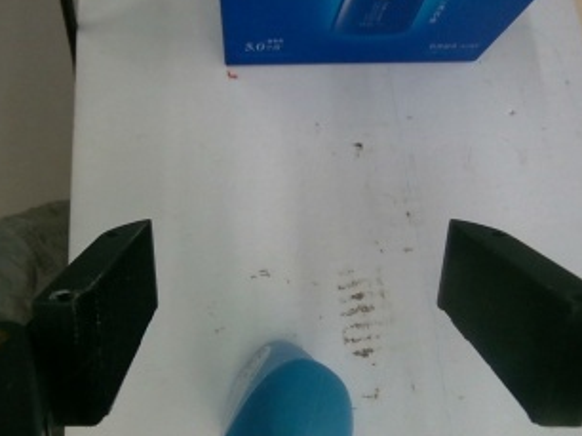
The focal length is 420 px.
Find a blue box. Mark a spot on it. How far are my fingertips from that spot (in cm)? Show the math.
Where the fingertips would meet: pixel (292, 246), depth: about 11.2 cm
Blue box: pixel (282, 27), depth: about 34.2 cm
Forward = object depth - fingertip depth = 34.2 - 11.2 = 23.0 cm
Right of the fingertips: about 1.0 cm
Down from the fingertips: about -16.8 cm
Total distance = sqrt(forward^2 + right^2 + down^2) = sqrt(23.0^2 + 1.0^2 + (-16.8)^2) = 28.5 cm
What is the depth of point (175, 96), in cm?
38.2
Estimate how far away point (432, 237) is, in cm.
35.8
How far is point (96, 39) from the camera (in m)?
0.394
